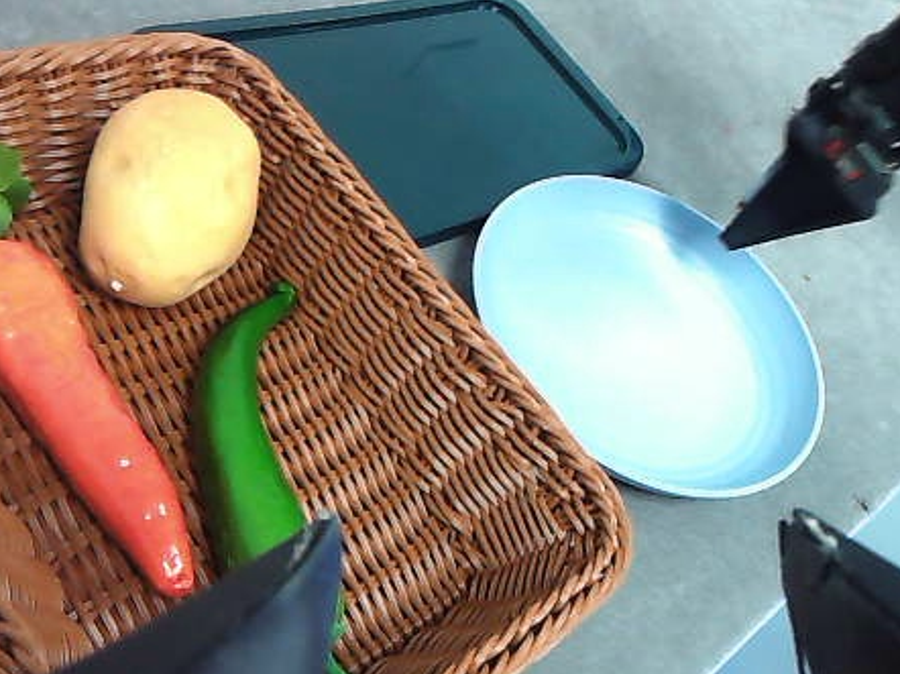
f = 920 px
| the pepper at (251,471) left-right relation to gripper | Left. |
| tool tip to the plate at (713,446) | 34 centimetres. |
| the basket at (448,459) L/R | Left. |
| the carrot at (62,410) L/R | Left. |
